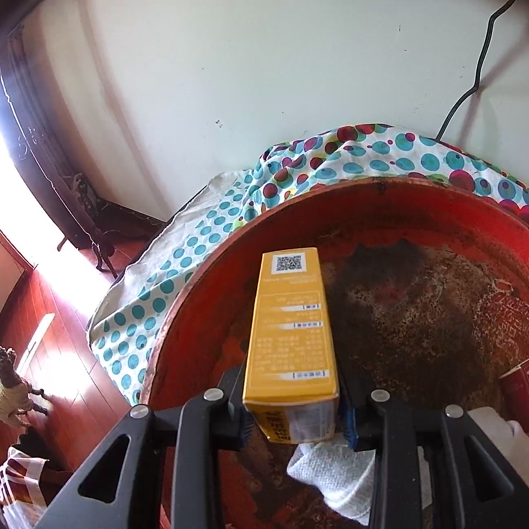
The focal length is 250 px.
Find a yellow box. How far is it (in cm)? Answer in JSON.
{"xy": [291, 377], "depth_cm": 7.5}
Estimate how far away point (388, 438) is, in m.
0.054
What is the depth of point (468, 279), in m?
0.166
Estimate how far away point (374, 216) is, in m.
0.197
